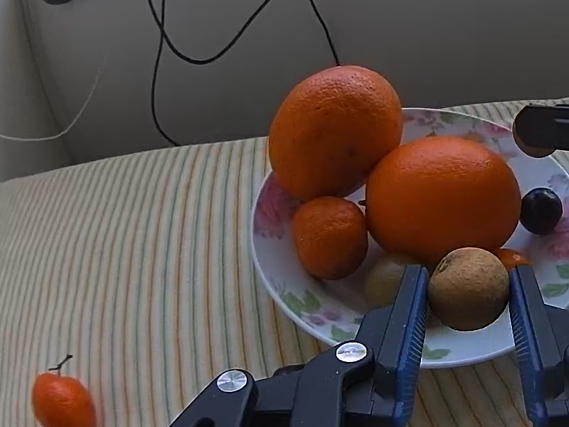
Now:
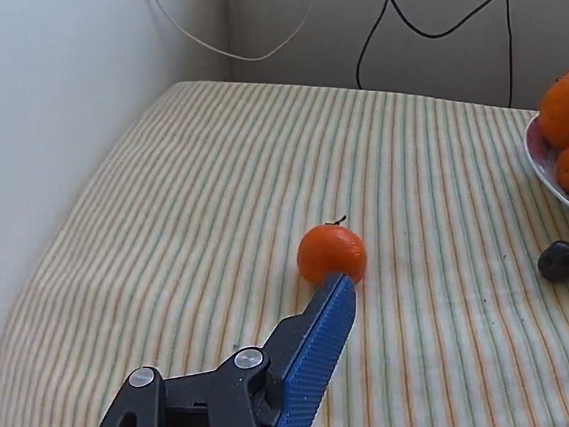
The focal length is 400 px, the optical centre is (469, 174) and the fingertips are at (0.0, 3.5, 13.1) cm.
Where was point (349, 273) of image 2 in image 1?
out of view
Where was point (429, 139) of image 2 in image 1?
[174, 211]
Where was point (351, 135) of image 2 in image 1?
[103, 225]
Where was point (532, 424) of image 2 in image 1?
out of view
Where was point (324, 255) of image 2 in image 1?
[45, 413]
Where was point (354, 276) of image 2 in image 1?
out of view
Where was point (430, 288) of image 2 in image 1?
out of view
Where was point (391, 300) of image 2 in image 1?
out of view
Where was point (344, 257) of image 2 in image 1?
[59, 414]
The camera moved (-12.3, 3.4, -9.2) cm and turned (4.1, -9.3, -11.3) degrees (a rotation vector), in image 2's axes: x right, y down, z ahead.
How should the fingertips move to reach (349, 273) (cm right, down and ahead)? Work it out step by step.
Same point in image 1: out of view, so can't triangulate
Depth by eye ≈ 19.4 cm
Right of the camera ≈ -6.1 cm
Down from the camera ≈ 5.1 cm
Offset = (right, down, depth) - fingertips = (-6.1, 5.1, 19.4) - (0.0, 3.5, 13.1) = (-6.1, 1.6, 6.3) cm
If I closed now, would that point be between the fingertips? no
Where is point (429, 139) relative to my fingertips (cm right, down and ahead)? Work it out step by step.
Same point in image 1: (174, 211)
Lens distortion: too large to triangulate
Depth by eye ≈ 32.4 cm
Right of the camera = (x - centre x) × depth / focal length = (429 - 469) × 32.4 / 400 = -3.2 cm
Down from the camera = (y - centre y) × depth / focal length = (139 - 174) × 32.4 / 400 = -2.8 cm
Offset = (right, down, depth) - fingertips = (-3.2, -2.8, 32.4) - (0.0, 3.5, 13.1) = (-3.2, -6.3, 19.3) cm
If I closed now, would that point be between the fingertips? no
